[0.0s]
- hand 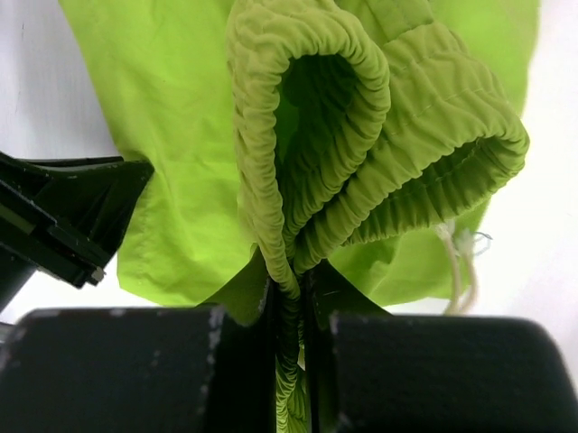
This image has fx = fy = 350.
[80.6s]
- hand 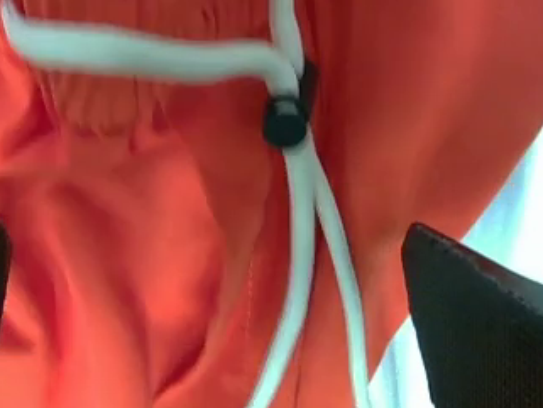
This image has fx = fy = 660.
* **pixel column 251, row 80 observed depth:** 14.9 centimetres
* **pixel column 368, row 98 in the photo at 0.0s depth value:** 8.4 centimetres
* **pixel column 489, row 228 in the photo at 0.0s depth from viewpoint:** 29.7 centimetres
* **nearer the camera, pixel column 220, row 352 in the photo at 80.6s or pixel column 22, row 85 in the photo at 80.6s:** pixel column 22, row 85 in the photo at 80.6s
